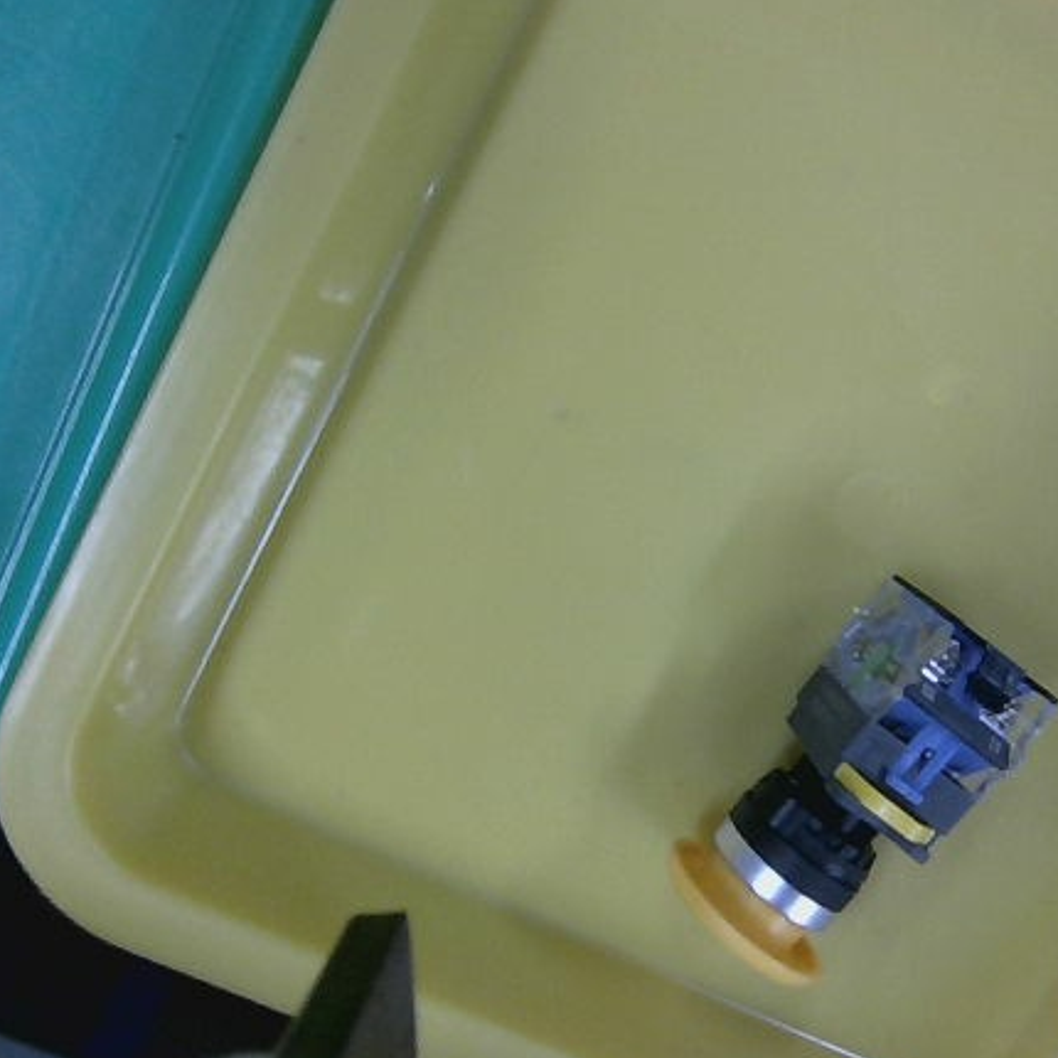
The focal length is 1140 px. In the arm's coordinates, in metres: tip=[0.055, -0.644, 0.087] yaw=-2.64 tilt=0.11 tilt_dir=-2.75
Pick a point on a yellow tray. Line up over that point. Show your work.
Yellow tray: at (702, 286)
Where the gripper would land: (660, 746)
Offset right in the image ~ 0.009 m
Offset up in the image ~ 0.096 m
Image right, in the arm's axes = (cos(yaw), sin(yaw)) = (cos(-2.64), sin(-2.64)) = (-0.877, -0.481)
Image up, in the arm's axes = (-sin(yaw), cos(yaw)) = (0.481, -0.877)
Move = offset right * image right + offset up * image up = 0.009 * (-0.877, -0.481) + 0.096 * (0.481, -0.877) = (0.038, -0.089) m
Target = tip + move = (0.055, -0.644) + (0.038, -0.089) = (0.093, -0.733) m
Distance to move = sqrt(0.038**2 + (-0.089)**2) = 0.097 m
Lined up before moving (within 0.02 m)? 0.097 >= 0.02, so no
